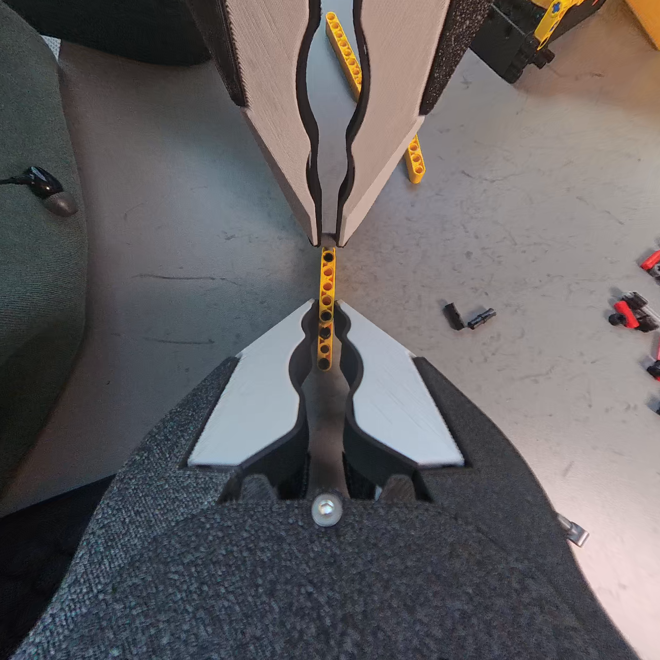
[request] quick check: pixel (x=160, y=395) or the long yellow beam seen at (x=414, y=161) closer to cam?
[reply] pixel (x=160, y=395)
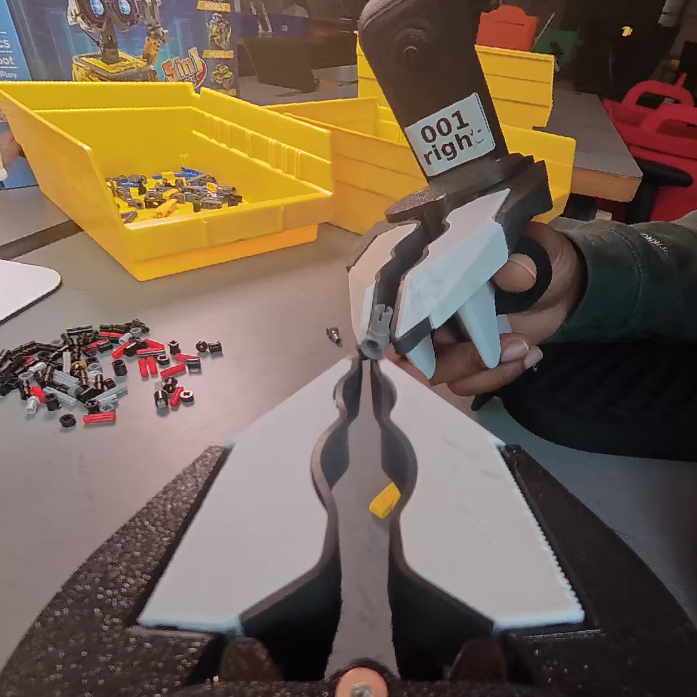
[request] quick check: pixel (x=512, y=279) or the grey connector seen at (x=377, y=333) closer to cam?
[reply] the grey connector seen at (x=377, y=333)
